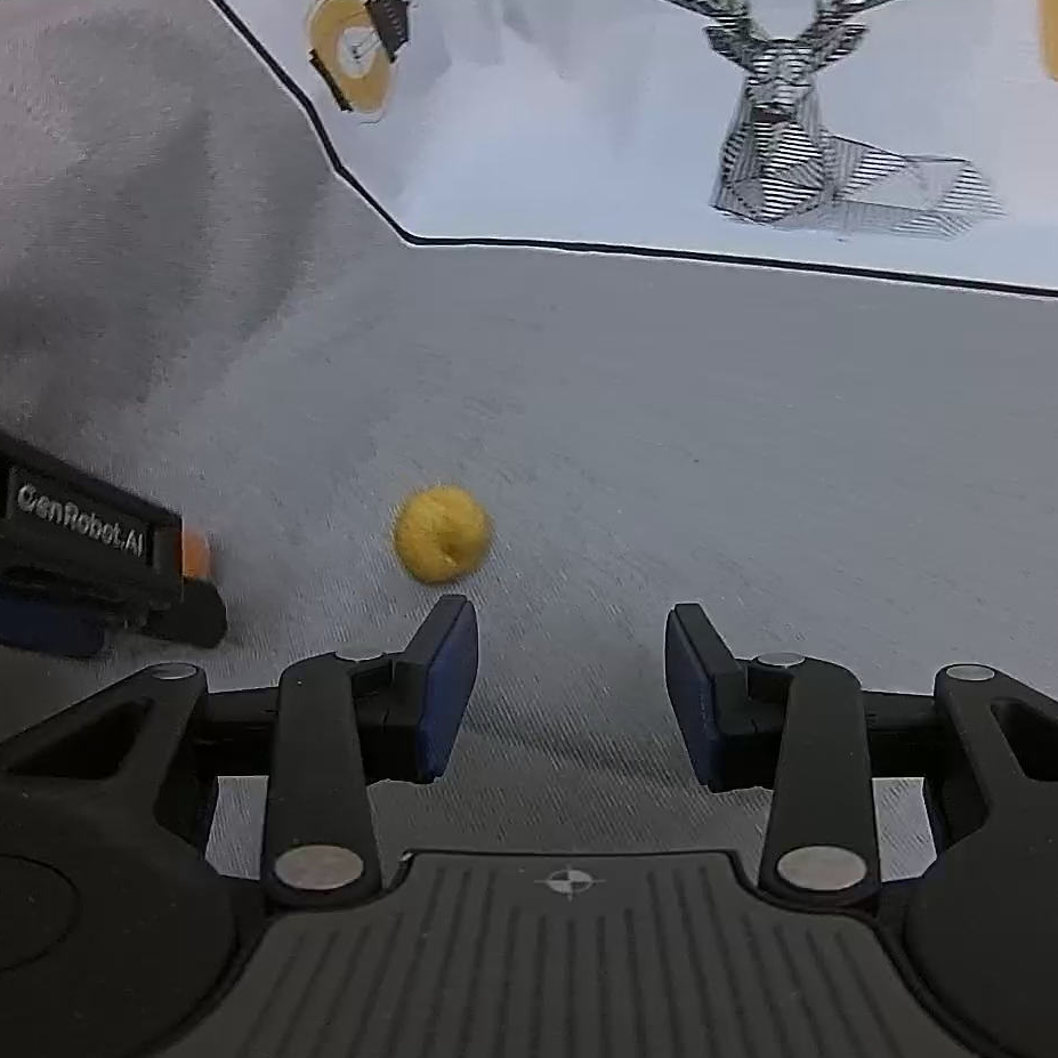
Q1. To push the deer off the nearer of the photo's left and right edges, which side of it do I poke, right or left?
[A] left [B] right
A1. A

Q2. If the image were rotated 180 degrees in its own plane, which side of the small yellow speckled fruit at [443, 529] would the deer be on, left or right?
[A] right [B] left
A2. B

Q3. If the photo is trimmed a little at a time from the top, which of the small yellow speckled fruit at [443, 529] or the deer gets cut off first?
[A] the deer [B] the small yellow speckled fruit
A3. A

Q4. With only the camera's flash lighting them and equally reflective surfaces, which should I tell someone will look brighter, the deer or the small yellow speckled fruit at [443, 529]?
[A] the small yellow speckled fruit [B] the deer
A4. A

